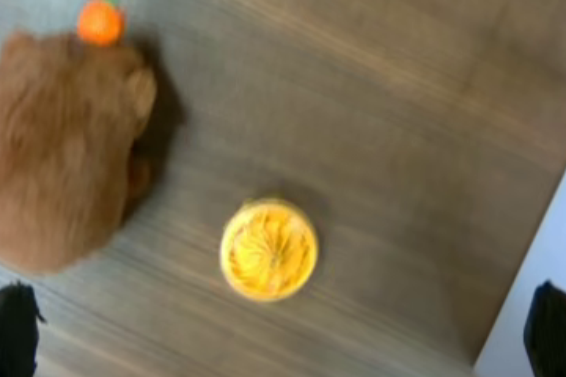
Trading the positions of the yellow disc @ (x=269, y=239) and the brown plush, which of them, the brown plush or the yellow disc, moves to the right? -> the brown plush
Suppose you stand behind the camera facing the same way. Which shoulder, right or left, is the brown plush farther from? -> right
